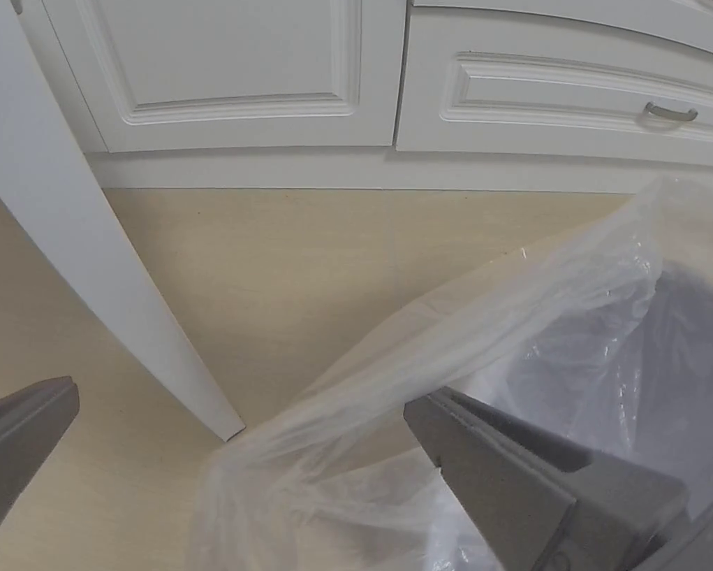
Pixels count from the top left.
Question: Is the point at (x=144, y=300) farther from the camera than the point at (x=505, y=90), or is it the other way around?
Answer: the point at (x=505, y=90)

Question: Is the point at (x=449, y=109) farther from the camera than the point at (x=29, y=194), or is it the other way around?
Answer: the point at (x=449, y=109)

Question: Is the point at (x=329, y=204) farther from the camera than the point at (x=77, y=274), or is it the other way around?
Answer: the point at (x=329, y=204)

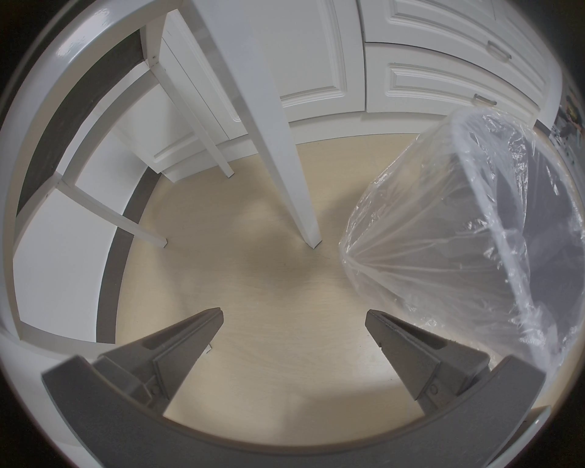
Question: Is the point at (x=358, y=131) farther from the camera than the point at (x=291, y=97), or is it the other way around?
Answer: the point at (x=358, y=131)

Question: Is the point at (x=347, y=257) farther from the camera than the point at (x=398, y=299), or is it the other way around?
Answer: the point at (x=347, y=257)

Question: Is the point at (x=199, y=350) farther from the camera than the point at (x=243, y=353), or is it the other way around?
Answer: the point at (x=243, y=353)

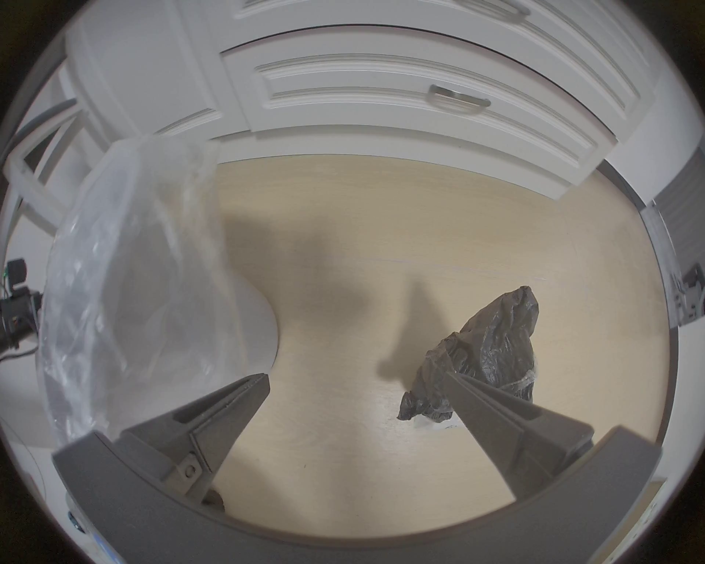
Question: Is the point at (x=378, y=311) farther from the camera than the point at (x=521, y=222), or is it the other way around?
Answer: the point at (x=521, y=222)

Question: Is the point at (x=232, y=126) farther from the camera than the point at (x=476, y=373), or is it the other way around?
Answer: the point at (x=232, y=126)

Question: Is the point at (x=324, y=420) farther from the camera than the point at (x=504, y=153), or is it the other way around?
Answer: the point at (x=504, y=153)

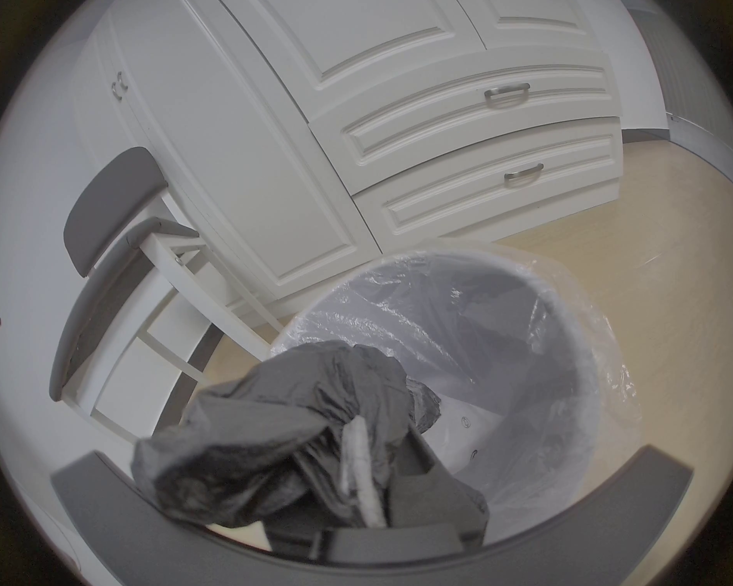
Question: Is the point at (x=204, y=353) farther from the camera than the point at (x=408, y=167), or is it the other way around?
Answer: the point at (x=204, y=353)

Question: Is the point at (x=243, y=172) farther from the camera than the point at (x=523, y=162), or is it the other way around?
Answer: the point at (x=243, y=172)

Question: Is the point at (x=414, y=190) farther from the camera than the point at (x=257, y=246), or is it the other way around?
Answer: the point at (x=257, y=246)

